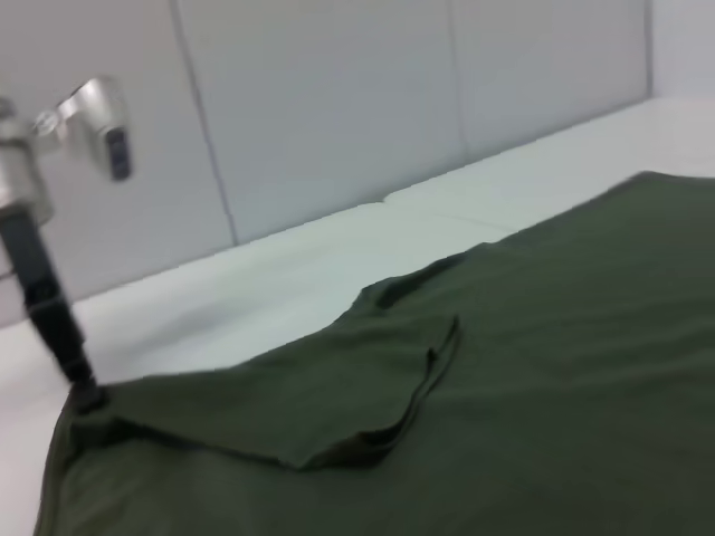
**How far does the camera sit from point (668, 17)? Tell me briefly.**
It's about 1.107 metres away.

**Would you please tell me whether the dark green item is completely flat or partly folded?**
It is partly folded over.

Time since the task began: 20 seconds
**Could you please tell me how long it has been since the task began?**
It has been 20 seconds since the task began.

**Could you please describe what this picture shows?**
A gripper at the left edge touches a dark green piece of cloth, possibly a garment, spread on a white surface in front of pale panels.

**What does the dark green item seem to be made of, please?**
Soft woven or knitted fabric

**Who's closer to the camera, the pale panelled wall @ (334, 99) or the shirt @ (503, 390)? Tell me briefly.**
That's the shirt.

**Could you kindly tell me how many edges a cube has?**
Twelve edges

